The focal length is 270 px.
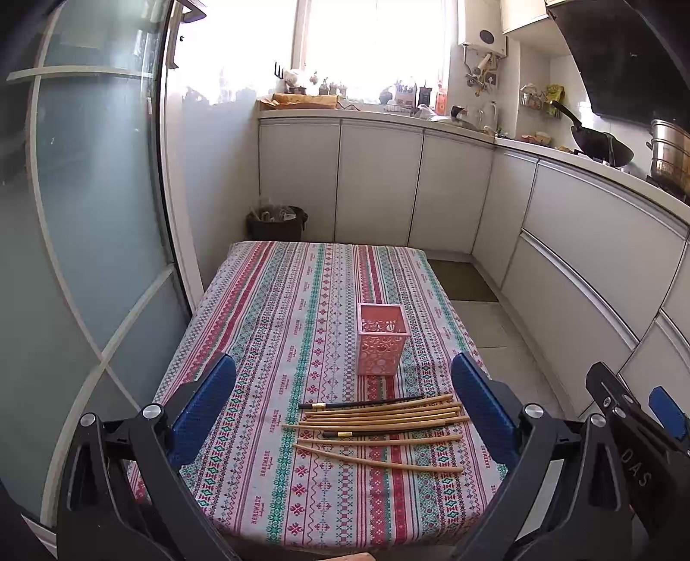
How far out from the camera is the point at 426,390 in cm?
40.8

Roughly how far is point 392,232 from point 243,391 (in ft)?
3.860

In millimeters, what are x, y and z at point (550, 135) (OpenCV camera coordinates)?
(1314, -946, 1119)

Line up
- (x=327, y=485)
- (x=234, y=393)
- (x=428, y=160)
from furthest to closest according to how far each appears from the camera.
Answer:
(x=428, y=160) → (x=234, y=393) → (x=327, y=485)

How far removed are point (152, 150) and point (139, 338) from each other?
12.36 inches

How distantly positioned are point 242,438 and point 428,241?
134.0cm

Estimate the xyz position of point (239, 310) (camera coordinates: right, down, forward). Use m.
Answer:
(-0.229, 0.059, 0.548)

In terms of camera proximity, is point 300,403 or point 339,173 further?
point 339,173

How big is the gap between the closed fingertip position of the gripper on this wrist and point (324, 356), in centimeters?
35.1

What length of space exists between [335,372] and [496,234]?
113.7cm

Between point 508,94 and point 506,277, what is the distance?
127.4cm

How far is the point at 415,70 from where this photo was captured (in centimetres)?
137.6

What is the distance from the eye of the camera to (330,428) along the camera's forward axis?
336mm

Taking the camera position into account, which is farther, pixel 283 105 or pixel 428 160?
pixel 428 160

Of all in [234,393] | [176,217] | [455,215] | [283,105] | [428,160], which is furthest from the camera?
[455,215]

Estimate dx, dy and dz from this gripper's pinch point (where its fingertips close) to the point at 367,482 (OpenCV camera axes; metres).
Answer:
(0.029, 0.223, 0.141)

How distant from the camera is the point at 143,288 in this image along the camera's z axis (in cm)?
35.6

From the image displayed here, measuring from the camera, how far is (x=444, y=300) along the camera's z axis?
25.07 inches

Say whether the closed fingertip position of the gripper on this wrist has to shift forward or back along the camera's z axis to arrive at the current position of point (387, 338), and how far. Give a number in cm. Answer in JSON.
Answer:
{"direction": "forward", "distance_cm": 25.8}

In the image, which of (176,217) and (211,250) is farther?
(211,250)

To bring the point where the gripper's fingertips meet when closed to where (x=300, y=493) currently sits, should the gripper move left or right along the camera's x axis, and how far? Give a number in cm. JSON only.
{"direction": "left", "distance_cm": 5.5}

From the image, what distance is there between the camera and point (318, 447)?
0.313m

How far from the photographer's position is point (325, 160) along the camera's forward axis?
1183 millimetres

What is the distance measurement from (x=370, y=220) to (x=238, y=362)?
1.077m

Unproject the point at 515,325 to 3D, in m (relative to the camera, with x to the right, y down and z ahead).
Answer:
(0.782, 0.196, 1.033)

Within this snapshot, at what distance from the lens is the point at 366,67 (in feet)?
4.569

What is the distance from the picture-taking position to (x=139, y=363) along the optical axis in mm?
322
